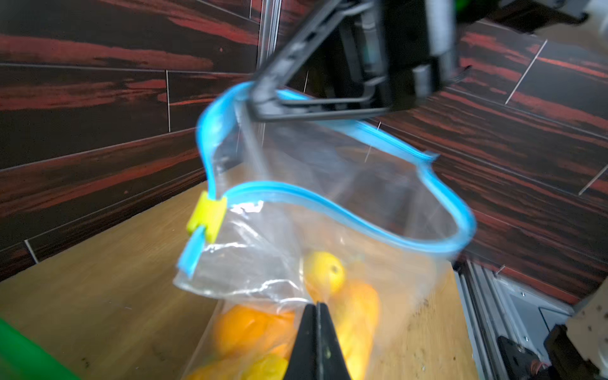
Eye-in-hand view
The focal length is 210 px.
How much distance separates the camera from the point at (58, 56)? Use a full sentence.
From the lens, the point at (58, 56) is about 254mm away.
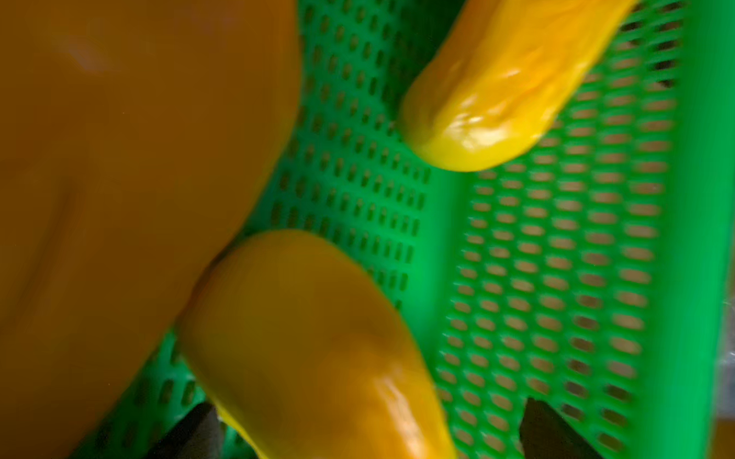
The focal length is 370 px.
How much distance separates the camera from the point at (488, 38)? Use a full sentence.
From the lens, the point at (488, 38) is about 125mm away.
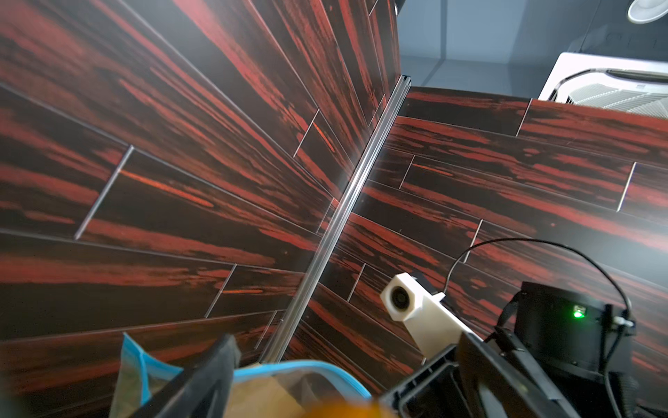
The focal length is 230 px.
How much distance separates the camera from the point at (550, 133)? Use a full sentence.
From the lens, the point at (550, 133) is about 576mm away.
